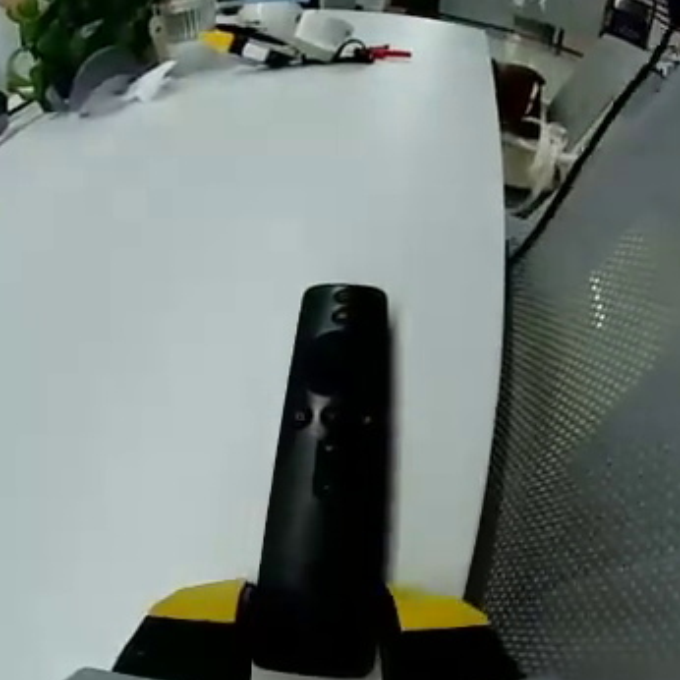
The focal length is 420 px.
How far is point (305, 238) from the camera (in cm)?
21.5
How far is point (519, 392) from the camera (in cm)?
16.6
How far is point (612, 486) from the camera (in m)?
0.11
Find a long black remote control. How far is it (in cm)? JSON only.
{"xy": [319, 598], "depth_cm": 10.0}
